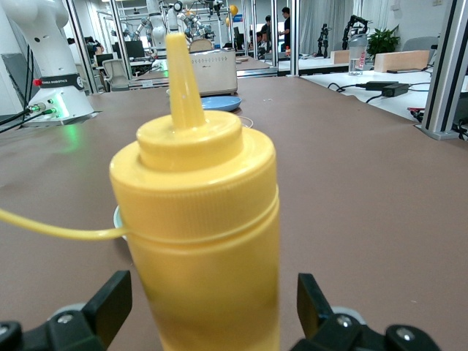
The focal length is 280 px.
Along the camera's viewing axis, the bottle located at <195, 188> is 0.084 m out.
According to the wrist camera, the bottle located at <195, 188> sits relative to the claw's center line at 0.065 m up.
